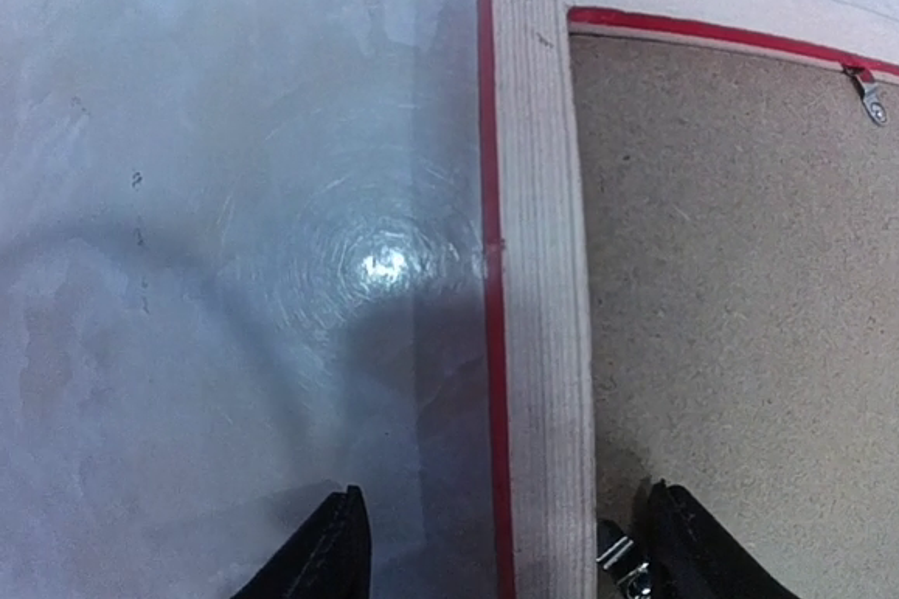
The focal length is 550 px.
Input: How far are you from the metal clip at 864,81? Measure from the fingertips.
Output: 140mm
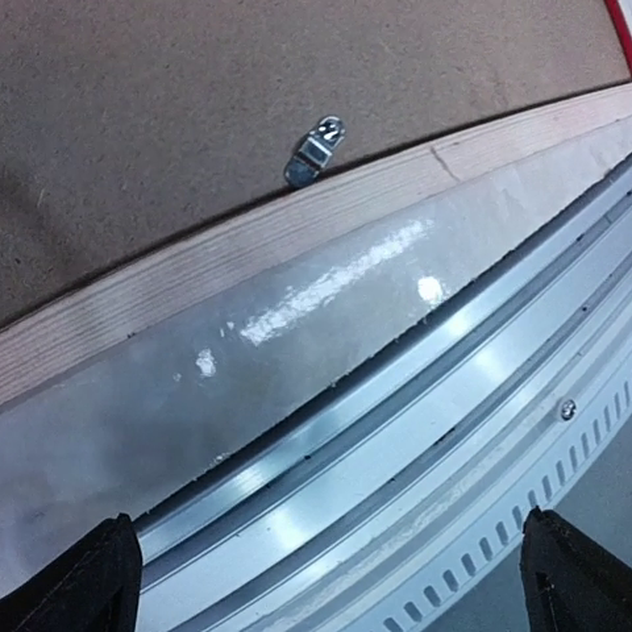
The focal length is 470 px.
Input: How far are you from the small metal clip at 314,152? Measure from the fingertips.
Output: 102mm
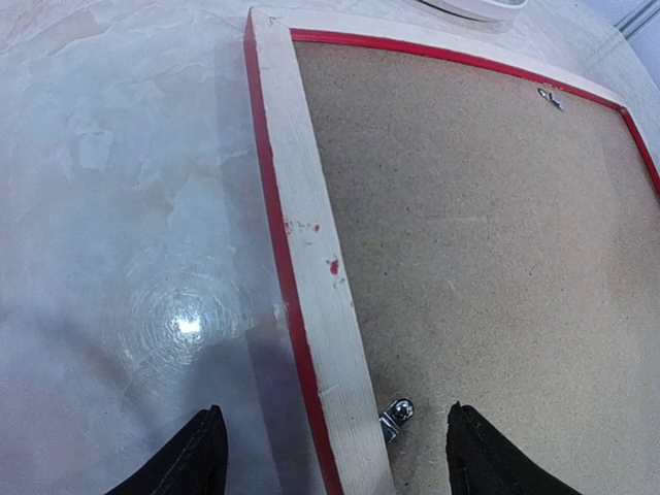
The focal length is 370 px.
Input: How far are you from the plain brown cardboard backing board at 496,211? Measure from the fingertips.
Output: 109mm
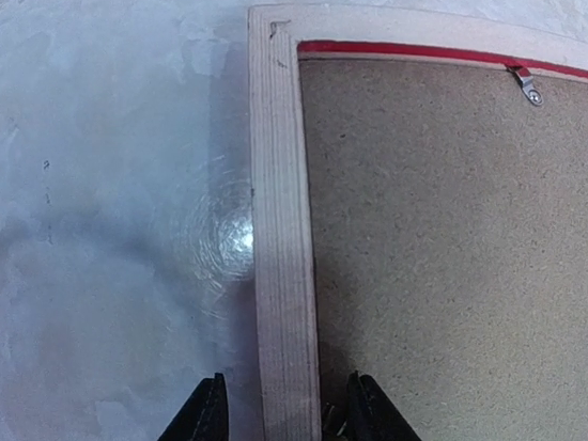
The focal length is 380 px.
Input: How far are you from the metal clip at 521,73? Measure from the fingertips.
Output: 138mm
